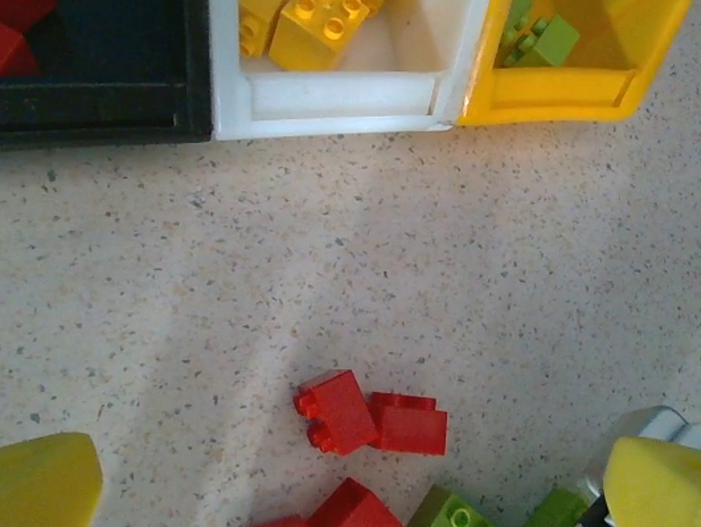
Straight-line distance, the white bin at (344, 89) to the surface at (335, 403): 13.9 centimeters.
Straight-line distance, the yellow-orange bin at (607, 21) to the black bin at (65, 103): 29.1 centimeters.
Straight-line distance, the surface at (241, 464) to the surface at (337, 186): 14.4 centimeters.
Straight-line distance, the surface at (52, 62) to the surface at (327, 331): 17.9 centimeters.
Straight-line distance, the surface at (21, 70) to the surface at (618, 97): 30.1 centimeters.
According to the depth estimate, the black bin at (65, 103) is 19.9 centimeters from the camera.
